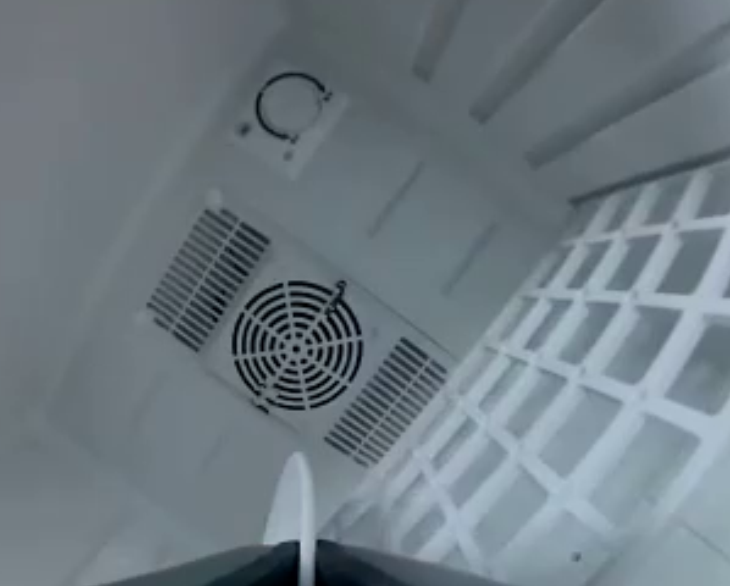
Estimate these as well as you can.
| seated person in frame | no |
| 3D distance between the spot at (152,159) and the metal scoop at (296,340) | not in the image |
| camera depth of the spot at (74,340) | 20.8 centimetres |
